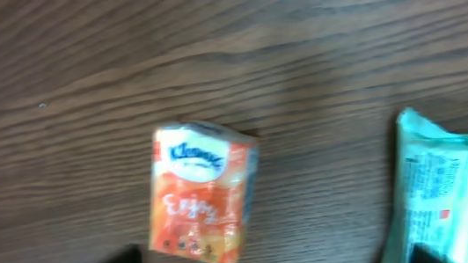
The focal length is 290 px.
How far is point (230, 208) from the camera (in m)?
0.153
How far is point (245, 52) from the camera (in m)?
0.157
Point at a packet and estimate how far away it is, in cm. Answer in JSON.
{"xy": [204, 154], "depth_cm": 14.7}
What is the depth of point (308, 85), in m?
0.157
